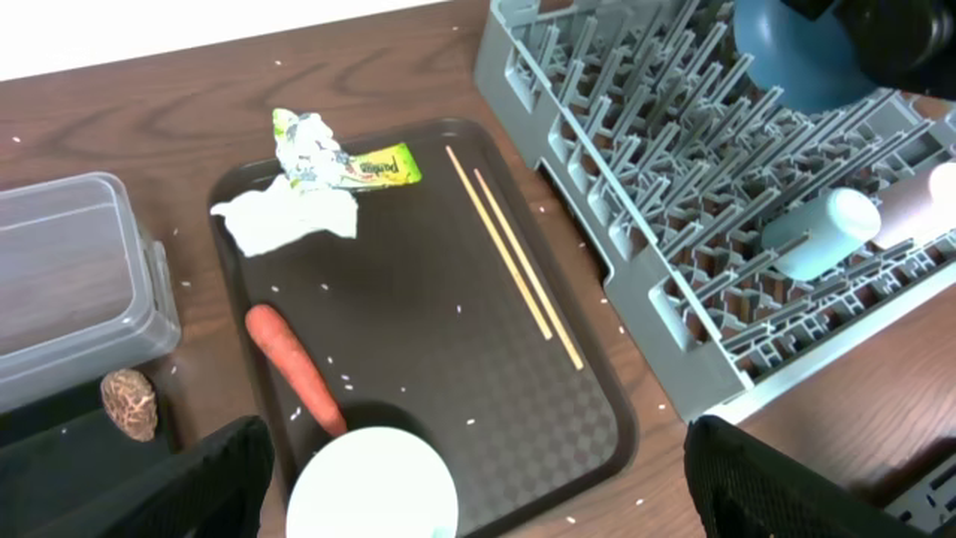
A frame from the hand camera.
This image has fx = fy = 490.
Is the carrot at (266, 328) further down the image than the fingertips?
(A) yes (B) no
B

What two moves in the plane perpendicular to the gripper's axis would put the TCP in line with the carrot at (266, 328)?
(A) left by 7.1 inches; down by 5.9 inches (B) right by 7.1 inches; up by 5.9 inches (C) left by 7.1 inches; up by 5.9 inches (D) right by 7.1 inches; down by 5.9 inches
A

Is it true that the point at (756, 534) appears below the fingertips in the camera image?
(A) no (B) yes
B

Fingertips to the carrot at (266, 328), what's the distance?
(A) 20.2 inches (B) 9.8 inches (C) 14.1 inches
C

